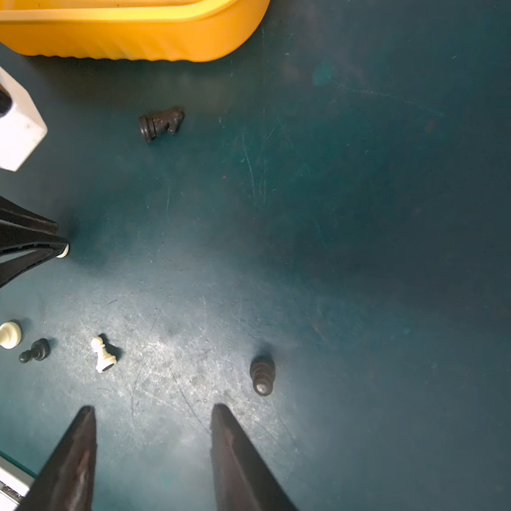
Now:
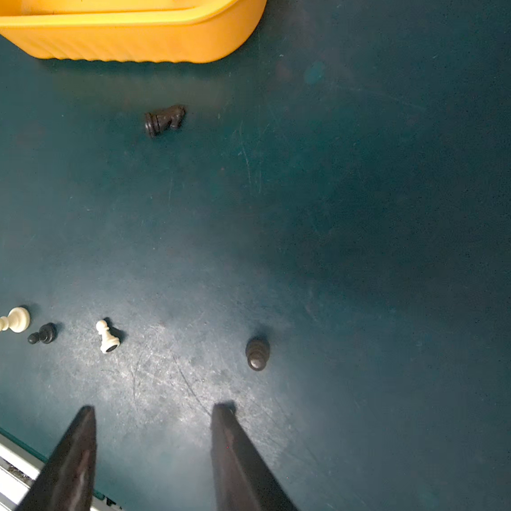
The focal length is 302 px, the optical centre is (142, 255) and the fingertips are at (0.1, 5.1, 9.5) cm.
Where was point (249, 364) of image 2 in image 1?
[254, 387]
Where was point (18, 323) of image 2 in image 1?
[8, 338]
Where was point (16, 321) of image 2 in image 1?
[6, 337]
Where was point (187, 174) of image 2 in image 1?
[186, 182]
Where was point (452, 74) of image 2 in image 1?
[473, 76]
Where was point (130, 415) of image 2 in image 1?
[128, 435]
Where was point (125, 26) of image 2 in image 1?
[118, 23]
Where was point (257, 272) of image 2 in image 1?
[262, 288]
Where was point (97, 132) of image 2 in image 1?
[88, 136]
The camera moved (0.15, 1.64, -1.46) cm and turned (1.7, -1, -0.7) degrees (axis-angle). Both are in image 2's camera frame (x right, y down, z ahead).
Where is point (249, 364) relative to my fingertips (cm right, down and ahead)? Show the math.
In image 1: (254, 387)
Lens distortion: small
Without the rotation = (254, 387) rotated by (-1.7, 1, 0.7) degrees = (260, 400)
Shift in y = 400 - 364 = 36 px
Pixels from centre = 400 - 255 = 145 px
Depth = (focal length × move down - pixels from centre × move ahead) / shift = (302 × 1.64 - 145 × (-1.46)) / 36 = (495.28 - (-211.7)) / 36 = 706.98 / 36 = 19.6 cm
Right of the camera ≈ 6.9 cm
Down from the camera ≈ 6.6 cm
Offset = (right, down, depth) - fingertips = (6.9, 6.6, 19.6) - (0.1, 5.1, 9.5) = (6.8, 1.5, 10.1) cm
Would the fingertips close on that exact spot? no
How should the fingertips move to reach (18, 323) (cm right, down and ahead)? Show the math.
In image 1: (8, 338)
Lens distortion: small
Without the rotation = (8, 338) rotated by (-1.7, 1, 0.7) degrees = (12, 345)
Shift in y = 345 - 323 = 22 px
Pixels from centre = 345 - 255 = 90 px
Depth = (focal length × move down - pixels from centre × move ahead) / shift = (302 × 1.64 - 90 × (-1.46)) / 22 = (495.28 - (-131.4)) / 22 = 626.68 / 22 = 28.5 cm
Right of the camera ≈ -11.8 cm
Down from the camera ≈ 6.0 cm
Offset = (right, down, depth) - fingertips = (-11.8, 6.0, 28.5) - (0.1, 5.1, 9.5) = (-11.9, 0.9, 19.0) cm
Would the fingertips close on that exact spot? no
